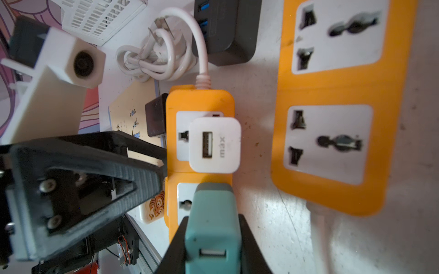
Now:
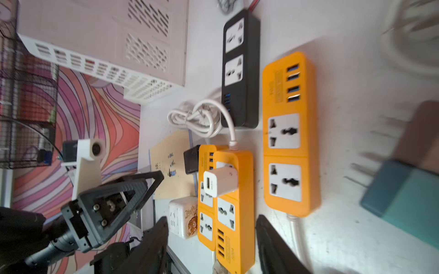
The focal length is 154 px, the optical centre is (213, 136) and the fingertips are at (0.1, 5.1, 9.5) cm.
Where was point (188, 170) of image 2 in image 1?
[151, 131]
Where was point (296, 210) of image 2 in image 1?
[343, 200]
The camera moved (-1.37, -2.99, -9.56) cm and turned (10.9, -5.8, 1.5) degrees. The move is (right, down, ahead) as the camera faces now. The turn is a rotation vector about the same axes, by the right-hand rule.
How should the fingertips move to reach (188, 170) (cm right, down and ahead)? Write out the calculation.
Same point in image 1: (151, 131)
Lens distortion: small
Corrected for the turn = (151, 131) rotated by (-10.9, 5.8, -1.5) degrees = (168, 162)
Disparity in x = 168 - 188 = -20 px
Pixels from centre = 168 - 213 = -45 px
Depth = (focal length * move right - pixels from centre * move ahead) / disparity = (154 * (-1.37) - (-45) * (-9.56)) / (-20) = (-210.98 - 430.2) / (-20) = -641.18 / (-20) = 32.1 cm
Right of the camera ~ -5.1 cm
Down from the camera ~ 6.5 cm
From the fingertips = (right, down, depth) - fingertips = (-5.1, 6.5, 32.1) - (0.1, 5.1, 9.5) = (-5.2, 1.4, 22.6) cm
Would closing now pinch that exact spot? no
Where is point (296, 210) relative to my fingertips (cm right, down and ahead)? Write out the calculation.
Same point in image 1: (343, 200)
Lens distortion: small
Corrected for the turn = (343, 200) rotated by (-10.9, 5.8, -1.5) degrees = (392, 243)
Disparity in x = 392 - 296 = 96 px
Pixels from centre = 392 - 213 = 179 px
Depth = (focal length * move right - pixels from centre * move ahead) / disparity = (154 * (-1.37) - 179 * (-9.56)) / 96 = (-210.98 - (-1711.24)) / 96 = 1500.26 / 96 = 15.6 cm
Right of the camera ~ 8.5 cm
Down from the camera ~ 7.0 cm
From the fingertips = (right, down, depth) - fingertips = (8.5, 7.0, 15.6) - (0.1, 5.1, 9.5) = (8.4, 1.9, 6.1) cm
Would closing now pinch that exact spot? no
